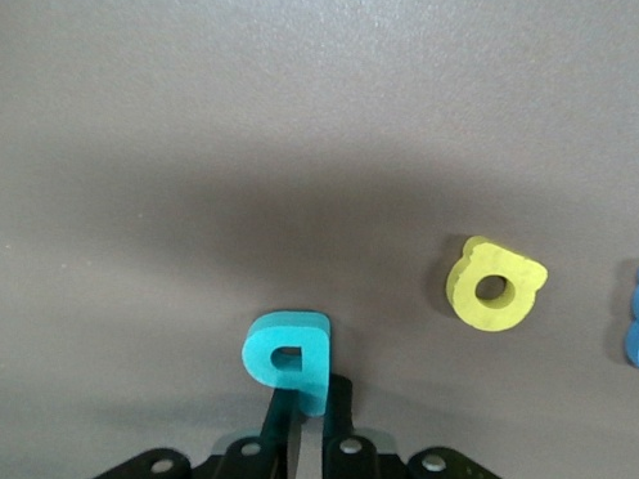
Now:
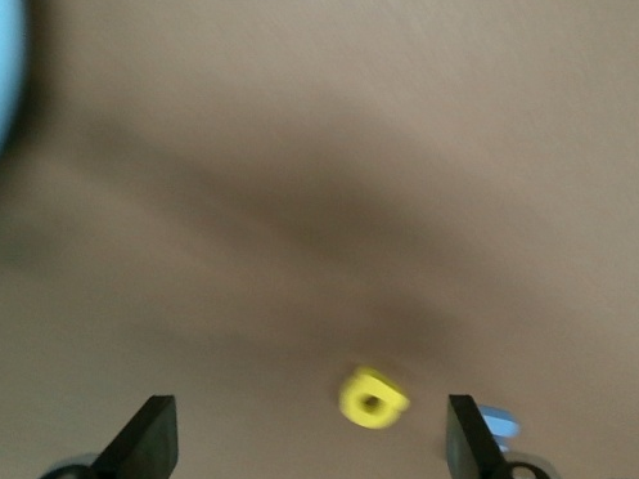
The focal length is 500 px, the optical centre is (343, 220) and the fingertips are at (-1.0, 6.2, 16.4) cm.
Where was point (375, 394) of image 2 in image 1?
[498, 272]
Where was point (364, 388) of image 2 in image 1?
[482, 266]
